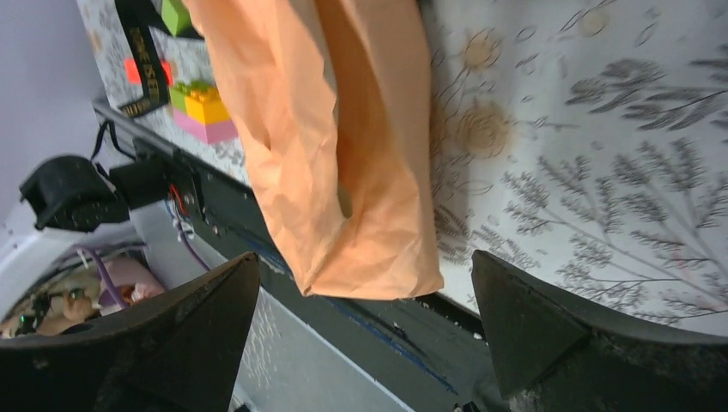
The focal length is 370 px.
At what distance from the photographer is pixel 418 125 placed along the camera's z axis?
17.9cm

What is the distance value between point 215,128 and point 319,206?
0.695 ft

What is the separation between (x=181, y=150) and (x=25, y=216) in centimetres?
18.4

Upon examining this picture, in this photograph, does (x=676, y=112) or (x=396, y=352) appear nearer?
(x=676, y=112)

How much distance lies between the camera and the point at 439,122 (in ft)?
0.67

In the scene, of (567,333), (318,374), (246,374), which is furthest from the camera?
(246,374)

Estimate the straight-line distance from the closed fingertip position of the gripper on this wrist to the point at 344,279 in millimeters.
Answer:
78

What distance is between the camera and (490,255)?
132 mm

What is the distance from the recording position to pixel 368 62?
0.521 ft

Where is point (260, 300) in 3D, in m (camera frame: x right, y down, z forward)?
(-0.134, 0.113, 0.463)

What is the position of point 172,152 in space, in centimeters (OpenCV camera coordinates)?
(-26.3, -7.8, 49.6)

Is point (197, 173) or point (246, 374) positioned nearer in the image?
point (197, 173)

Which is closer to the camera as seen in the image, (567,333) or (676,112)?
(567,333)

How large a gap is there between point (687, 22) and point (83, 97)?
0.84 m

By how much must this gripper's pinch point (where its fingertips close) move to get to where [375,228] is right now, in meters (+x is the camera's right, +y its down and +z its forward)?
(0.005, -0.008, 0.048)

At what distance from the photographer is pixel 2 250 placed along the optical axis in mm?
419

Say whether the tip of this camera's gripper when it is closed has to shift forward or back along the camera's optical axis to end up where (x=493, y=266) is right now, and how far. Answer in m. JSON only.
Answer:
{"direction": "back", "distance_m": 0.025}

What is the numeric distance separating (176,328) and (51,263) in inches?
20.34

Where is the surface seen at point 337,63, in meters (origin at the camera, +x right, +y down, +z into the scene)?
(-0.013, -0.065, 0.163)

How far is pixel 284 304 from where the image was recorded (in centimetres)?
41.8

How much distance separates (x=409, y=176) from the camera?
178 millimetres

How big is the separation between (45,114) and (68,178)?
0.34m

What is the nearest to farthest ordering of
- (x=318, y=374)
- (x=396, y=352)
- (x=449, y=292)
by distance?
(x=449, y=292), (x=396, y=352), (x=318, y=374)

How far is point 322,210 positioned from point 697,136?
15.0 cm

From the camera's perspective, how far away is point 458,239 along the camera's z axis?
0.737 ft

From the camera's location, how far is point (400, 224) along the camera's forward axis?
19.0cm

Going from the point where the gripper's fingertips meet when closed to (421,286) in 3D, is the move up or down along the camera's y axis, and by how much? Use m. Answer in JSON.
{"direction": "down", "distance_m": 0.023}
